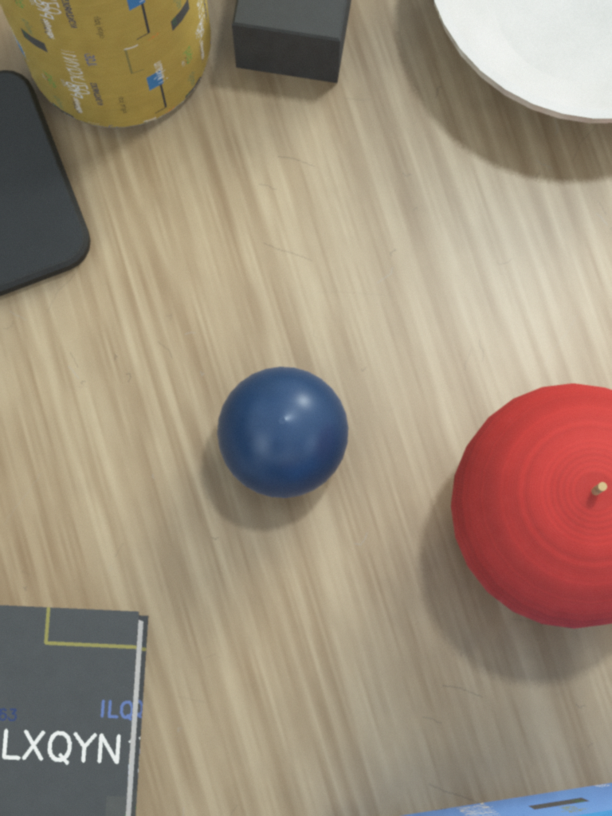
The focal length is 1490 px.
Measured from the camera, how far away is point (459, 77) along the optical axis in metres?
0.53

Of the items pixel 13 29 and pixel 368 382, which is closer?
pixel 13 29

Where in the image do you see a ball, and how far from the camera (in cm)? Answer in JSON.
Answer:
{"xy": [282, 432], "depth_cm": 46.5}

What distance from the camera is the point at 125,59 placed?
0.47 m

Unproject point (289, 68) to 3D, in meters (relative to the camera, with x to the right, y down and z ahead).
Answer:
(-0.006, -0.119, 0.525)

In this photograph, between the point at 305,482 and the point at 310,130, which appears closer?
the point at 305,482

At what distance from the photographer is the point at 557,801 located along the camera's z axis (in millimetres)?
456

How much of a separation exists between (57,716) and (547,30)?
290mm

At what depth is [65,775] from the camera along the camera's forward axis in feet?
1.50

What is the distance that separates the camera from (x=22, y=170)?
0.52m

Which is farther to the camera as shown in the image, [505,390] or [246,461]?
[505,390]

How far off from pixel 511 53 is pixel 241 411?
6.56 inches

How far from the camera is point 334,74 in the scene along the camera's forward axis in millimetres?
524

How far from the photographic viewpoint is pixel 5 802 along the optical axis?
45.6 centimetres

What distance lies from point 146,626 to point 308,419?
0.09 m

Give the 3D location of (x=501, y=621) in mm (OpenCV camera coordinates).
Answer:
(65, 71, 497)

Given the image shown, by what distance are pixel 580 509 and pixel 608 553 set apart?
0.050 feet

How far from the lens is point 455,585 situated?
49.9cm
